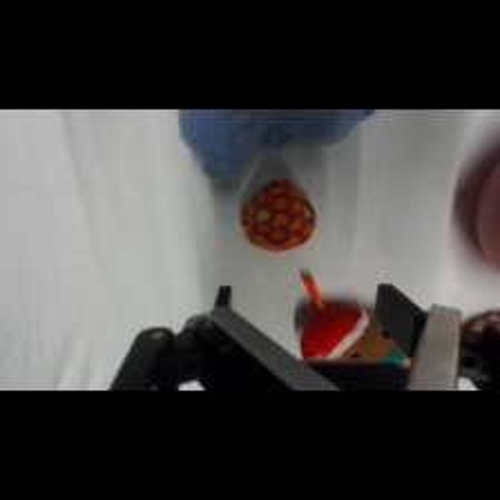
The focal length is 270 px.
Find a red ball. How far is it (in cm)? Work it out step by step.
Pixel: (277, 215)
Edge pixels: (253, 244), (302, 195)
Size in the image = √((302 - 253)² + (244 - 195)²) = 69 px
Physical size ≈ 6.0 cm
Depth = focal length × physical size / size in the image = 270 × 6.0 / 69 = 23.5 cm
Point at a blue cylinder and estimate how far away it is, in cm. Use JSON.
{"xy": [273, 139], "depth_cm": 22.0}
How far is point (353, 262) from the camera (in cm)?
28.9
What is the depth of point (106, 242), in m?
0.290
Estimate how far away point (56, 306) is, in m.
0.316
